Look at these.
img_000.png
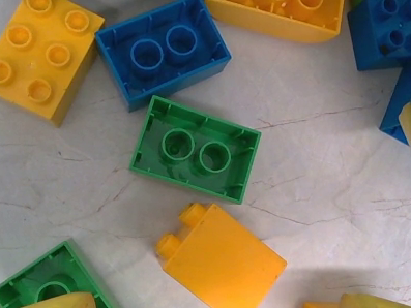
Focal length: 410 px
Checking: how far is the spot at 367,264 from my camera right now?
approx. 19.8 centimetres
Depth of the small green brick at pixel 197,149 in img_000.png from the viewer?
approx. 17.7 centimetres
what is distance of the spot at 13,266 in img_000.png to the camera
approx. 16.9 centimetres
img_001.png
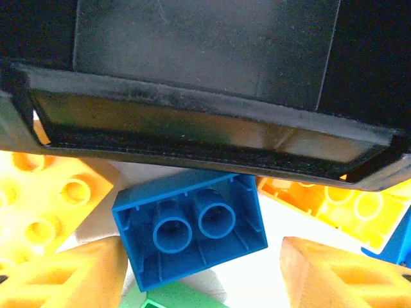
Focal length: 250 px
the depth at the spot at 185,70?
approx. 9.7 centimetres
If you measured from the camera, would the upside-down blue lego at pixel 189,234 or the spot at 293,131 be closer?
the spot at 293,131
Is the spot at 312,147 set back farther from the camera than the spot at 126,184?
nope
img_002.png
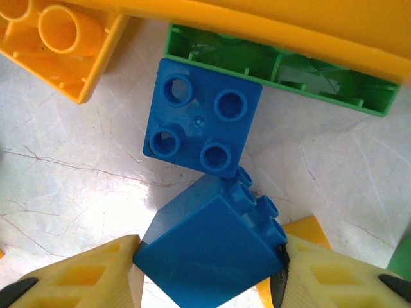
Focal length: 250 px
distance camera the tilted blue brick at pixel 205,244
approx. 7.6 centimetres
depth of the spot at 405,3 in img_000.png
approx. 19.6 centimetres
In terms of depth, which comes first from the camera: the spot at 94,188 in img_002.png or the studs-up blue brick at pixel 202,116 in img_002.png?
the studs-up blue brick at pixel 202,116 in img_002.png
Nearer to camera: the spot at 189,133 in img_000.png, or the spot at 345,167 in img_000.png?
the spot at 189,133 in img_000.png
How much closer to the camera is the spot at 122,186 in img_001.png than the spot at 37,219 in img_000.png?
7.2 centimetres
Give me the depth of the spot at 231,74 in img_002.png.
approx. 6.9 centimetres
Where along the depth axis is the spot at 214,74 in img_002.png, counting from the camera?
approx. 7.3 centimetres
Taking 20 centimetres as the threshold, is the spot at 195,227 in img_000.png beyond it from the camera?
nope
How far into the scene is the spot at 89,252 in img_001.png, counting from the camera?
approx. 7.7 centimetres
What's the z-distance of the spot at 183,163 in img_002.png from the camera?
approx. 8.2 centimetres
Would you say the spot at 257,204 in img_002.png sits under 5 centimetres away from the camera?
nope
